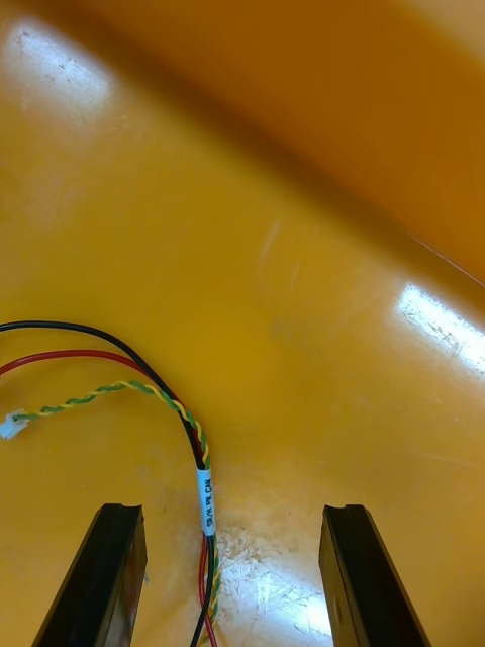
1. Please report the distance between the lens and point <193, 318>. Answer in mm. Digits only.
120
2. In the actual world, point <391, 249> is how far from point <294, 122> (mm)? Digits only.
47
3. What's the spatial distance between point <193, 318> and point <291, 577> (mm)? Digits only.
100
4. Say which is more distant from the camera: point <271, 330> or point <294, 122>.
point <271, 330>
5. Depth estimate for point <17, 440>, please. Answer in mm. Digits only.
126
